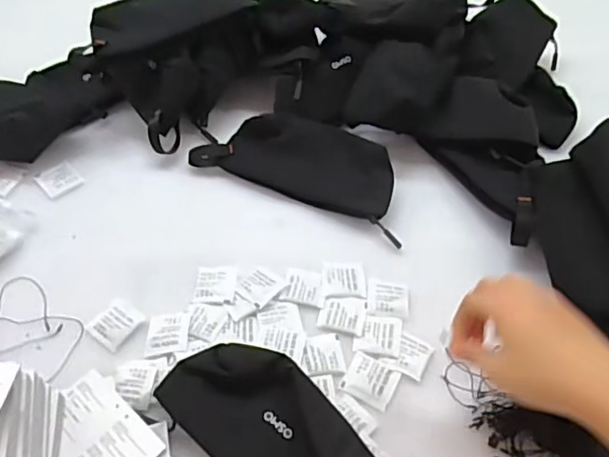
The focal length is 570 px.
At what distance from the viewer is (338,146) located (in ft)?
2.026

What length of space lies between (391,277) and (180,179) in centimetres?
25.9

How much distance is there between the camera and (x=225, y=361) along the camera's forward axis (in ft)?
1.498

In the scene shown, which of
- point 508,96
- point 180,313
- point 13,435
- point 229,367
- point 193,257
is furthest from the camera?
point 508,96

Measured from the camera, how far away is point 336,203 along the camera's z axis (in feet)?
1.977

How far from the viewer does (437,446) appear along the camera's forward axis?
0.455m

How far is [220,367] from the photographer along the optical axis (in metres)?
0.456

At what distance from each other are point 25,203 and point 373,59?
0.415 meters

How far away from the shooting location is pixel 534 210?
1.800ft

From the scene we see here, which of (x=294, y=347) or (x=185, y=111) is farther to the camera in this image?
(x=185, y=111)

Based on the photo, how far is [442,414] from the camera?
47.2 centimetres

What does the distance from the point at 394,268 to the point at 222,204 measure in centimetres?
19.5

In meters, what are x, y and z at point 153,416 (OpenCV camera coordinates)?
(-0.122, 0.151, 0.458)

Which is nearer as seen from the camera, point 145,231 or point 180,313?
point 180,313

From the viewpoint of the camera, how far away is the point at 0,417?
0.382 metres

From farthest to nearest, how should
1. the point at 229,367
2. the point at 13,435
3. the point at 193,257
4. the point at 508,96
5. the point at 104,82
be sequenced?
the point at 104,82 > the point at 508,96 > the point at 193,257 > the point at 229,367 > the point at 13,435

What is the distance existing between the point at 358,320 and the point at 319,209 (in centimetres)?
13.7

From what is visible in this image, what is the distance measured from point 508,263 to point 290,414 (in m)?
0.268

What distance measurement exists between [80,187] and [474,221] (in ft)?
1.404

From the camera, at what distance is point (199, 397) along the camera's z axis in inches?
17.82

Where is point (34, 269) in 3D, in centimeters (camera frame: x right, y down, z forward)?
(-26.2, 4.0, 55.3)

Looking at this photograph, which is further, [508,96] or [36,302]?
[508,96]

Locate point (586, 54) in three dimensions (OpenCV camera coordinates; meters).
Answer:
(0.409, -0.253, 0.819)
